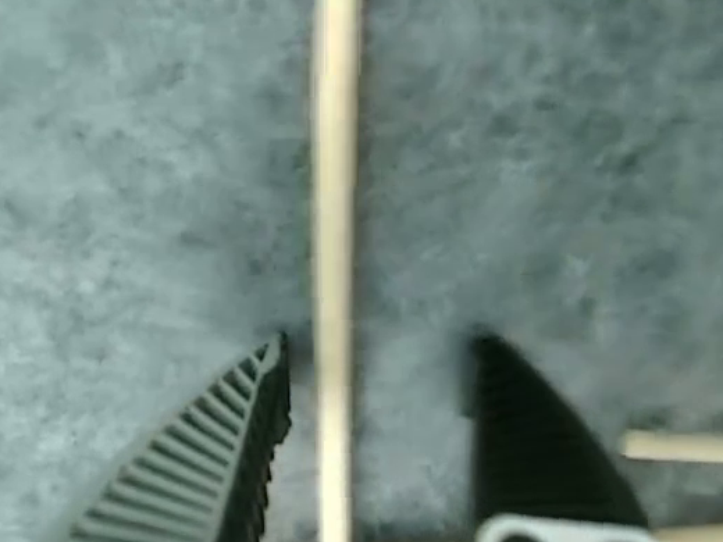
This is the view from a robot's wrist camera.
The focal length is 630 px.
Relative to the camera, is the surface at (95, 293) nearer than the surface at (231, 482)? Yes or no?
No
Would the single chopstick at (335, 220) be more than 7.8 cm from the camera in this shot? Yes or no?
Yes
Report the depth value at the surface at (203, 366). Use cm.
12.4 cm
Estimate depth: the surface at (141, 412). Use cm.
12.6 cm
I want to know how far the surface at (299, 125) is from the camera. Use cm.
10.8 cm
How much is the distance from the surface at (95, 93) to the single chopstick at (335, 220) in cm?
4.5 cm
